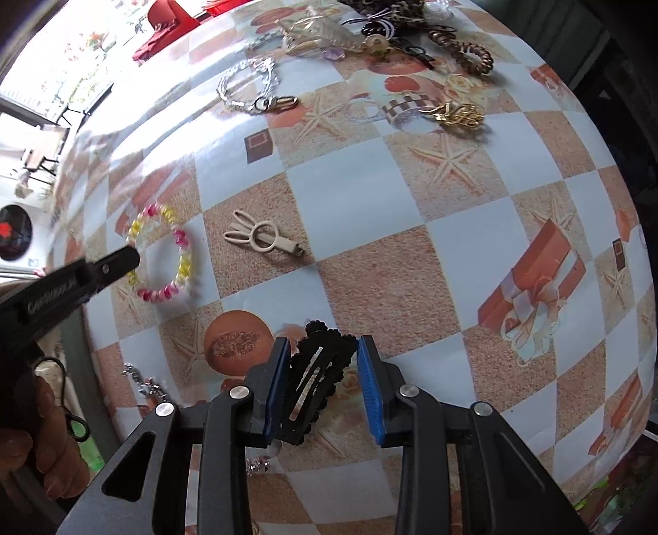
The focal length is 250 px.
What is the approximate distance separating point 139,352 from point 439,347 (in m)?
0.224

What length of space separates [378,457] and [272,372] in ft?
0.326

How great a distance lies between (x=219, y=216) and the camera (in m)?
0.157

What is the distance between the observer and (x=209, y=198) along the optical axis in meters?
0.160

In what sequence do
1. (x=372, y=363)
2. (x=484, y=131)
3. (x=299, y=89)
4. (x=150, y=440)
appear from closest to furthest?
(x=150, y=440), (x=372, y=363), (x=484, y=131), (x=299, y=89)

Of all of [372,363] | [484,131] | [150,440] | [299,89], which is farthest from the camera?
[299,89]

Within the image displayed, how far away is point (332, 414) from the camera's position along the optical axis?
5.28 inches

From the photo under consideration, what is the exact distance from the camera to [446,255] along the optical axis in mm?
129

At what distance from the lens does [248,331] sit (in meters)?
0.147

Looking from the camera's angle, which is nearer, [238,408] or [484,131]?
[238,408]

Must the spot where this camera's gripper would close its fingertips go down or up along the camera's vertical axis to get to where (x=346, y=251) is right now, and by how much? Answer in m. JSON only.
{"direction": "up", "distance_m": 0.053}

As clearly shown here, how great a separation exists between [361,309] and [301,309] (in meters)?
0.033

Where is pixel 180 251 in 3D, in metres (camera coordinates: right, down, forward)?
(-0.099, -0.021, 0.157)

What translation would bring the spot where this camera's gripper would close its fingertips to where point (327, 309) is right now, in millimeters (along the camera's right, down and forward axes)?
(1, -21, 10)

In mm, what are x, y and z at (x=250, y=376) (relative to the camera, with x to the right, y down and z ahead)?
(-28, 37, 91)

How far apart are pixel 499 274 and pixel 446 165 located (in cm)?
7.3

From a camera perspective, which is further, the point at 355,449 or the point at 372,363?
the point at 355,449

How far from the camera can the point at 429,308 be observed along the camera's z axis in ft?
0.423

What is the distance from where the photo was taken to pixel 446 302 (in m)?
0.127

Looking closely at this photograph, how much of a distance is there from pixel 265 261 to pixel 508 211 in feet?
0.507

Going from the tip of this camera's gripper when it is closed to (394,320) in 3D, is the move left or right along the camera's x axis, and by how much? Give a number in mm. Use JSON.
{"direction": "right", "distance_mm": 38}

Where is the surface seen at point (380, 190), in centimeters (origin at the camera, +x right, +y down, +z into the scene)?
(3.4, -5.3, 13.8)

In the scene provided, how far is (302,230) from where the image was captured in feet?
0.476

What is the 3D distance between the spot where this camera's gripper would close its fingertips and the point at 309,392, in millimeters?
24

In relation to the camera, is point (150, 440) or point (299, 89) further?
point (299, 89)

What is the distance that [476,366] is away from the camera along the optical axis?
0.121m

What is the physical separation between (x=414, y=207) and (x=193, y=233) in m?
0.146
